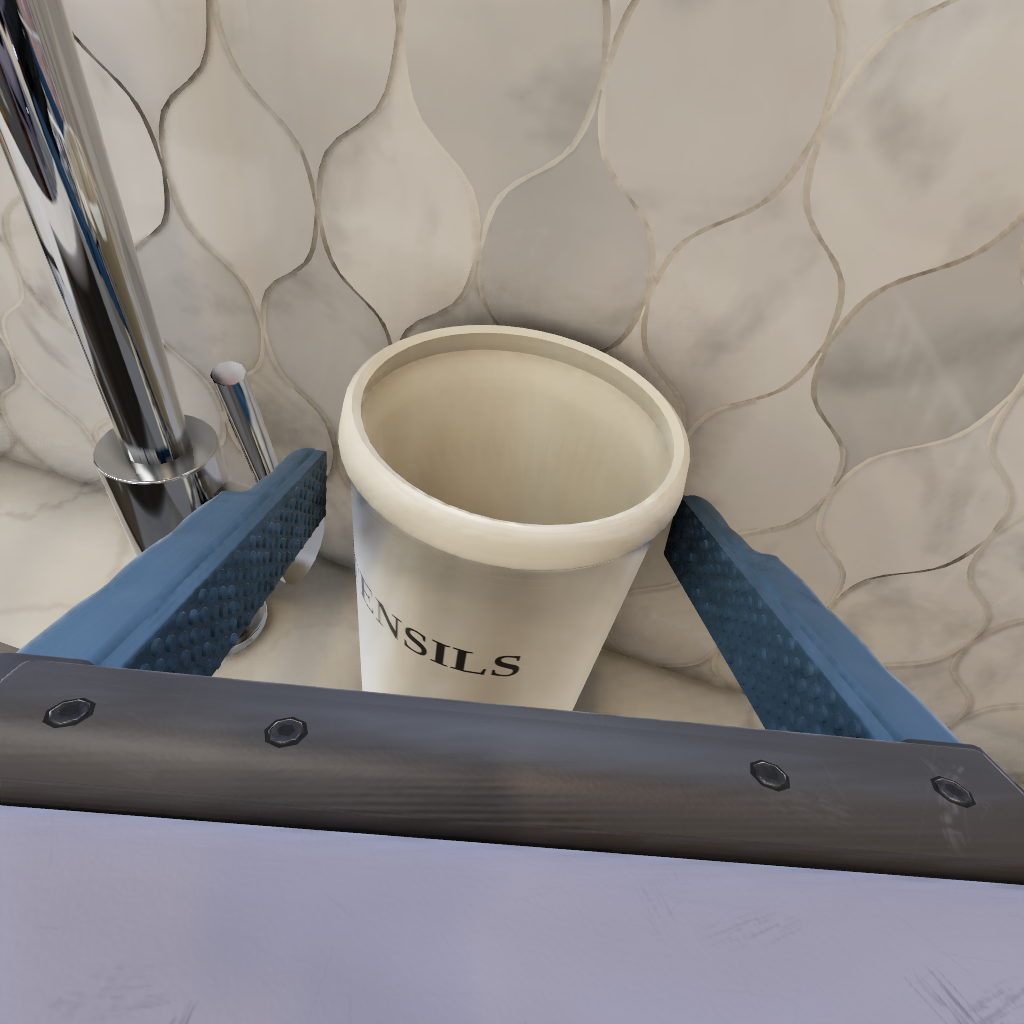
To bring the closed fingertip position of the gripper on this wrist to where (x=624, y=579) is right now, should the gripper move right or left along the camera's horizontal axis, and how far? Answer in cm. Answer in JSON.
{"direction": "right", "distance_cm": 3.9}

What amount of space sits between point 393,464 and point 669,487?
111mm

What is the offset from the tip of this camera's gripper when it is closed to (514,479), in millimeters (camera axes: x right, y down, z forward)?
(5, -12, 60)

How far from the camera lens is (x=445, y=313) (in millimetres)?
237

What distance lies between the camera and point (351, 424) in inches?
6.56

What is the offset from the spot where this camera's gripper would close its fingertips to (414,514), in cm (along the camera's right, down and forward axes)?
(-2.2, 0.3, -5.7)

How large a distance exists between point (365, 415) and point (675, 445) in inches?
3.91

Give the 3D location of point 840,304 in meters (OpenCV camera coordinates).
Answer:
(0.110, -0.069, 0.197)

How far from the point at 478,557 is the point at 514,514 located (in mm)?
133

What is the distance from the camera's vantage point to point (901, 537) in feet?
0.81

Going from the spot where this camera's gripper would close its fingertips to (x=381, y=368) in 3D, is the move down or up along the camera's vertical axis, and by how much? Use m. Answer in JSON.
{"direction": "up", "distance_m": 0.045}

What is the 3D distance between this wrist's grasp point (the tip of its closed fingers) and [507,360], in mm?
59

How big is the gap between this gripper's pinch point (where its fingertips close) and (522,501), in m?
0.07

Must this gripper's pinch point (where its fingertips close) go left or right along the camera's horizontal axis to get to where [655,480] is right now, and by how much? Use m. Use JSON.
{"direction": "right", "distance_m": 0.051}

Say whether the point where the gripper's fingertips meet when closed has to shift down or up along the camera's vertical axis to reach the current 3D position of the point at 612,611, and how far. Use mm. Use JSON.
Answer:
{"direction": "down", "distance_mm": 36}

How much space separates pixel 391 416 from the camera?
0.21 metres

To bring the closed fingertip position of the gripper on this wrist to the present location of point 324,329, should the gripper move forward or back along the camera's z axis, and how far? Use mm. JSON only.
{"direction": "forward", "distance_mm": 49}

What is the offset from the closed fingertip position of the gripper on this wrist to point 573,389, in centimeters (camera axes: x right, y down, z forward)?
(2.7, -4.5, 2.0)

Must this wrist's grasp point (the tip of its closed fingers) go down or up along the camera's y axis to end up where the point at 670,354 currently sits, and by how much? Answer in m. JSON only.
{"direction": "up", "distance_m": 0.057}

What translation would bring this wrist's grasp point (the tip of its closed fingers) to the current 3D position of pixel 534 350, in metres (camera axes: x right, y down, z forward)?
(0.012, -0.059, 0.018)
